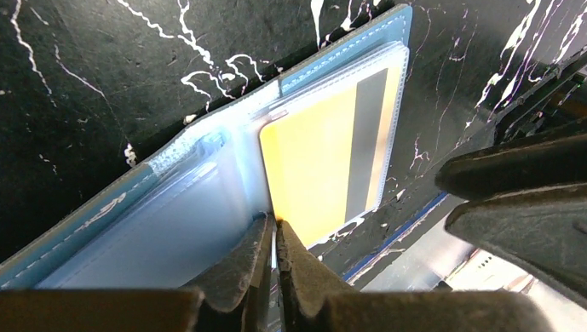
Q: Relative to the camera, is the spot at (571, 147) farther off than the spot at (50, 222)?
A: yes
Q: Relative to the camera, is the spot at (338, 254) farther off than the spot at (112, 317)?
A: yes
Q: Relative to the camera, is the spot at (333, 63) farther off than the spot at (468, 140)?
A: no
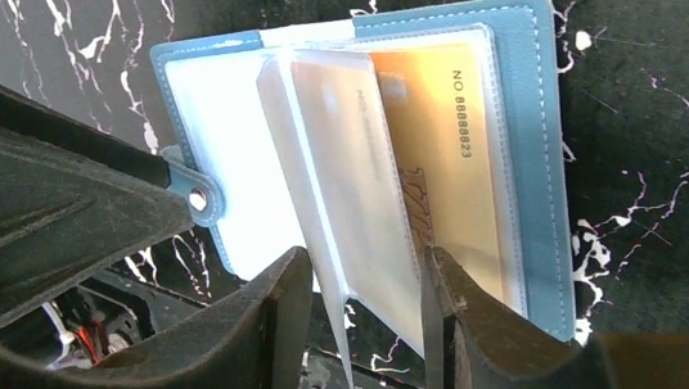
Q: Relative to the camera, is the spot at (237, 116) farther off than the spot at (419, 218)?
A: yes
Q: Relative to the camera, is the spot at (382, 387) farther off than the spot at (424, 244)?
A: yes
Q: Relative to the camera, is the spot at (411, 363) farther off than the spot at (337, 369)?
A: no
